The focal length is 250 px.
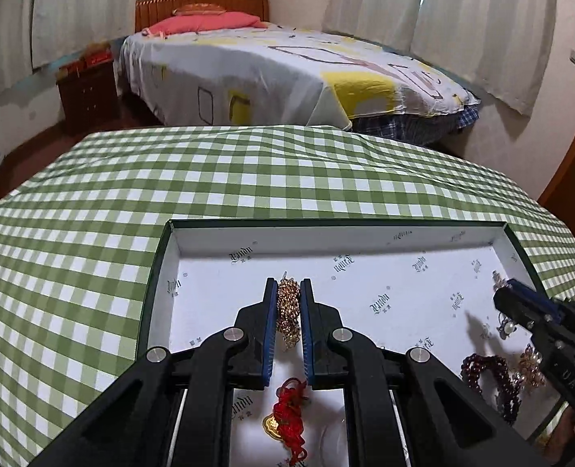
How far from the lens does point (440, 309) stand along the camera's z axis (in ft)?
0.543

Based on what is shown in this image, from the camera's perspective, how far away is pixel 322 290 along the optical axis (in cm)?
17.0

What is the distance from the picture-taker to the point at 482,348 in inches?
5.56

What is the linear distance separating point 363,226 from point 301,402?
126mm

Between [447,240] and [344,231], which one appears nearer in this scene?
[344,231]

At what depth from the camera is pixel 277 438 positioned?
10.1cm

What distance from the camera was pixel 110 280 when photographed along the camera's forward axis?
0.153m

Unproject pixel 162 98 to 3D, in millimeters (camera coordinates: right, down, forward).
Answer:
(-542, -579, 866)

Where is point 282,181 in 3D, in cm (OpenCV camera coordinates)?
(-0.5, -5.1, 24.2)

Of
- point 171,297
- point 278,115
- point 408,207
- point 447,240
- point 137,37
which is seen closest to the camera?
point 171,297

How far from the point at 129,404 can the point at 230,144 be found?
28.1 centimetres

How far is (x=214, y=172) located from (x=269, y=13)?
275.4 cm

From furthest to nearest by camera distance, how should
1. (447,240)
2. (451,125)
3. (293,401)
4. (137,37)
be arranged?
(137,37) > (451,125) > (447,240) > (293,401)

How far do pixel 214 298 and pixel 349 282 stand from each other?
0.314 ft

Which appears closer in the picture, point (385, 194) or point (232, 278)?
point (232, 278)

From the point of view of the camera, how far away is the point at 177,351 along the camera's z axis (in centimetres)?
13.0

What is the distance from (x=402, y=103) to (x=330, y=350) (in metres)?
0.594

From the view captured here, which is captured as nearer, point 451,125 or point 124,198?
point 124,198

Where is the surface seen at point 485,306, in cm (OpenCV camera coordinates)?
(18.1, 6.9, 16.8)

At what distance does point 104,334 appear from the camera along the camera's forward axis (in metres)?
0.126

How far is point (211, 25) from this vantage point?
125.2cm

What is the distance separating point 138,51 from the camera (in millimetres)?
981

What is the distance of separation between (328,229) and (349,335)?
10.7 centimetres
